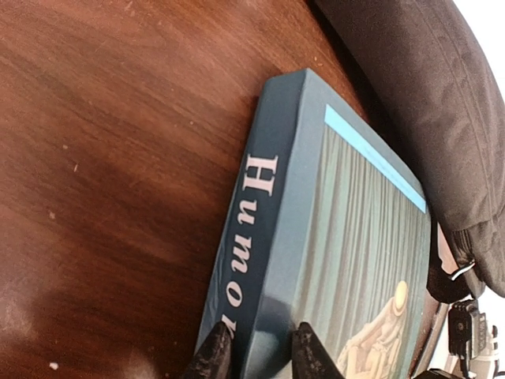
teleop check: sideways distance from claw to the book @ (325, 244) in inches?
right by 1.0 inches
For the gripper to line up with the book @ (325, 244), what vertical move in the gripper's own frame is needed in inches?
up by 1.1 inches
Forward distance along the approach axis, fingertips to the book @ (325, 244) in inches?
0.9 inches
